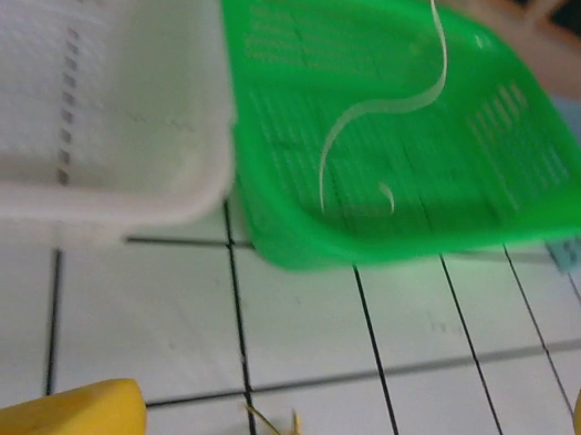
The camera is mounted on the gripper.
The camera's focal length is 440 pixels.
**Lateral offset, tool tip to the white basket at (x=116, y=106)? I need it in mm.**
It comes to 164mm to the left.

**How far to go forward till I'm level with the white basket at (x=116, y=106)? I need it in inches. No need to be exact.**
Close to 9in.

